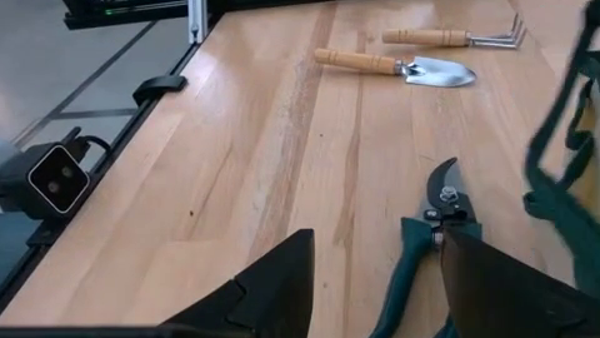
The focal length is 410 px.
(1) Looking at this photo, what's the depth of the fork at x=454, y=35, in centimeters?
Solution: 44.1 cm
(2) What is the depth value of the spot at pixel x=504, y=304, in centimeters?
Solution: 7.0 cm
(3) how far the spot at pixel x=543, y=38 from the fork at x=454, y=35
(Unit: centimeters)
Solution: 9.8 cm
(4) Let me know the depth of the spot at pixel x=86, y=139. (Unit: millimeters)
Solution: 399 mm
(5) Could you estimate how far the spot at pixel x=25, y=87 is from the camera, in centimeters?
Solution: 274.1 cm
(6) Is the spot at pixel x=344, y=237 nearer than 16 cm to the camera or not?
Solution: No
